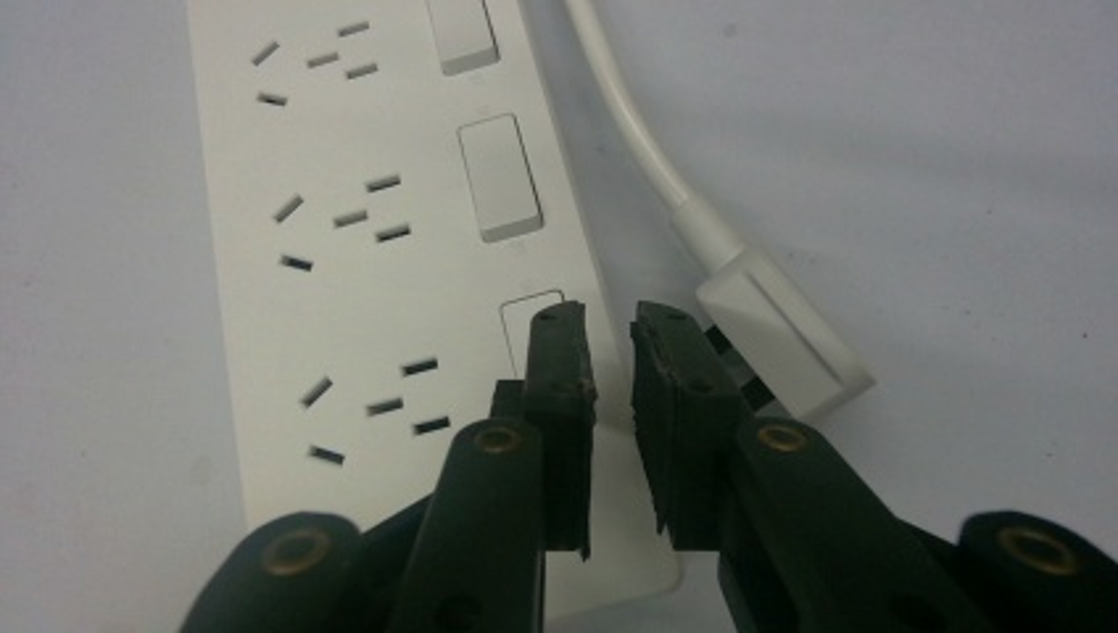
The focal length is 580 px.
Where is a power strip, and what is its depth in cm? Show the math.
Pixel: (402, 238)
Endpoints: (226, 326), (598, 281)
Apparent span = sqrt((598 - 226)^2 + (326 - 281)^2) = 375 px
Real span: about 8.4 cm
Distance = focal length * real span / apparent span = 580 * 8.4 / 375 = 13.0 cm
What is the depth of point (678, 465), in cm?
7.2
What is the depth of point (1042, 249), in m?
0.141
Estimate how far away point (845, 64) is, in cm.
15.7
